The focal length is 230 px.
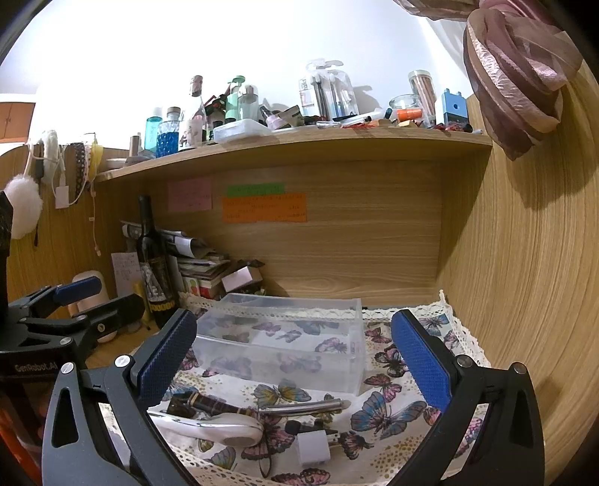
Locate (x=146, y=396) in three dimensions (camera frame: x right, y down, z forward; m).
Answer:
(-0.051, 0.052, 0.057)

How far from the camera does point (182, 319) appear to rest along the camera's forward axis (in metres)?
0.09

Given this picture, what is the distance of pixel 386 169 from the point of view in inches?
17.72

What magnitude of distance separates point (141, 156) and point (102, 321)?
16.26 inches

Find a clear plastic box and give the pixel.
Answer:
(284, 343)

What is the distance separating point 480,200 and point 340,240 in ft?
1.01

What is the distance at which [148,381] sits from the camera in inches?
2.37

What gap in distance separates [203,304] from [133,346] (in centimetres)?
19.1

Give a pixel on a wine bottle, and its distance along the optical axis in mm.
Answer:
(153, 261), 403 mm

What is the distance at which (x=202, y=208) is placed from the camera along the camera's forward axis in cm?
55.4

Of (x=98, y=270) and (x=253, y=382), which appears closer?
(x=253, y=382)

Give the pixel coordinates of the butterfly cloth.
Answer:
(393, 411)

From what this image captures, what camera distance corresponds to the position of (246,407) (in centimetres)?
24.6

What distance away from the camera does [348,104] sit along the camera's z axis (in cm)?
40.6

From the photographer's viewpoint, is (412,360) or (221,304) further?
(221,304)

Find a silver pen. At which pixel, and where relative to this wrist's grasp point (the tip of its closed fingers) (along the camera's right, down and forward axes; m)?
[303,405], offset (0.011, 0.162, 0.115)

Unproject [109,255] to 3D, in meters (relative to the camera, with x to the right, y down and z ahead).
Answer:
(-0.442, 0.018, 0.428)

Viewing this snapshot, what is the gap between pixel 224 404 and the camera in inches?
9.20

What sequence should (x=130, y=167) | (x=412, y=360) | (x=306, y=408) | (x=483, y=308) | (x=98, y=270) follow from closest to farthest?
(x=412, y=360)
(x=306, y=408)
(x=483, y=308)
(x=130, y=167)
(x=98, y=270)

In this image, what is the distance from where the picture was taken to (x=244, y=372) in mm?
294

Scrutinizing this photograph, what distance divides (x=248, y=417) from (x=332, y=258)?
15.13 inches

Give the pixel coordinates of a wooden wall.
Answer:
[524, 280]

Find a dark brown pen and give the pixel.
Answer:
(213, 403)
